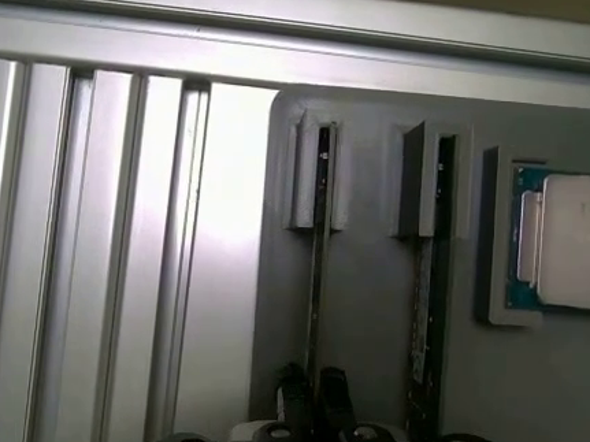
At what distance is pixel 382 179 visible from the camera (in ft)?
0.599

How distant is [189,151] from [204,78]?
26mm

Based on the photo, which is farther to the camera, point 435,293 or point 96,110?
point 96,110

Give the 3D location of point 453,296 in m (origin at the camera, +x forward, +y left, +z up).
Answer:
(0.183, -0.053, -0.025)

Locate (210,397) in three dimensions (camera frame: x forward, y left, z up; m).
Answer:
(0.180, 0.029, -0.060)

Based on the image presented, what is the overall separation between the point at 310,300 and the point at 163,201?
0.061 meters

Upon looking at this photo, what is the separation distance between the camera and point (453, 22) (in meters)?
0.195

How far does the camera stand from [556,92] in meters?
0.198

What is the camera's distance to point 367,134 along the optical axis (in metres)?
0.183

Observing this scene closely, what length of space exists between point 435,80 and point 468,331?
8.8 centimetres

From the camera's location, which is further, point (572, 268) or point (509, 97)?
point (509, 97)

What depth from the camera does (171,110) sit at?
0.611 feet

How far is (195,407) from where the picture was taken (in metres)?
0.179

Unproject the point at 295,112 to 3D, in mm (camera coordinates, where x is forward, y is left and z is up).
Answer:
(180, 0, 36)

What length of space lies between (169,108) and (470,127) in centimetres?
9.9

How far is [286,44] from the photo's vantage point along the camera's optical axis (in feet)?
0.634

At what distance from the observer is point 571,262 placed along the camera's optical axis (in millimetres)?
173

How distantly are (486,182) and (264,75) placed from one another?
83mm

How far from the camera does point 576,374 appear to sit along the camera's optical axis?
18.5 centimetres

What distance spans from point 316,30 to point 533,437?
0.516 ft

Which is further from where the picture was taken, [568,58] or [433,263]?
[568,58]
